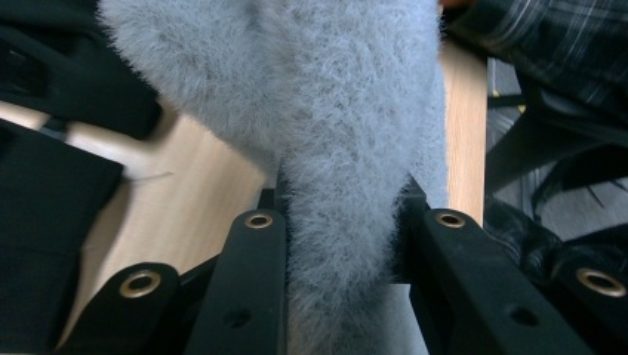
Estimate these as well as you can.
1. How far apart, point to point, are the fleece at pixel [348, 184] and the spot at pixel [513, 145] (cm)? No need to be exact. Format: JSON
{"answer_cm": 40}
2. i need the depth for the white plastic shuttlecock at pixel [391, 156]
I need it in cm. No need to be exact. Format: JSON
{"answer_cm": null}
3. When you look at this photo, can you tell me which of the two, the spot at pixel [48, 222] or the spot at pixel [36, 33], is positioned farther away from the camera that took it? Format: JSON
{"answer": "spot at pixel [36, 33]"}
